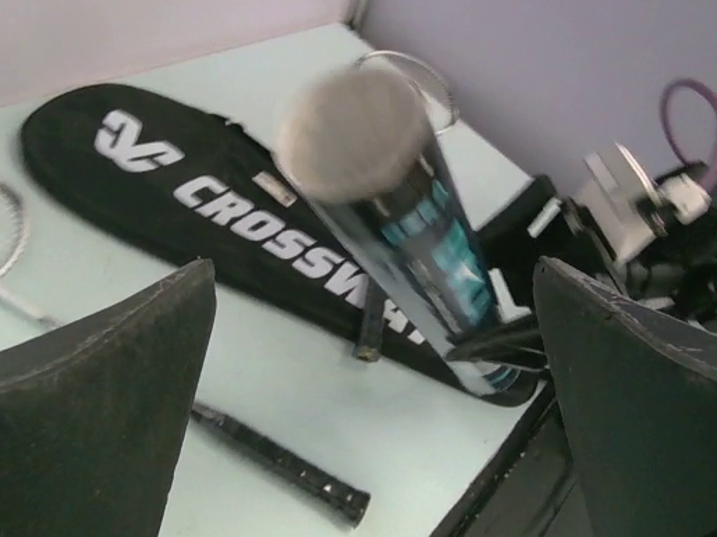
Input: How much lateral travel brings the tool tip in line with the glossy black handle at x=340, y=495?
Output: 3.4 cm to the left
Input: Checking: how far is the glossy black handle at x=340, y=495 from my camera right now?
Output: about 48.2 cm
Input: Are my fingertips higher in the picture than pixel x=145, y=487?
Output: yes
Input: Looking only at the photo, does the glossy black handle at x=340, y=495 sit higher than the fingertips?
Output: no
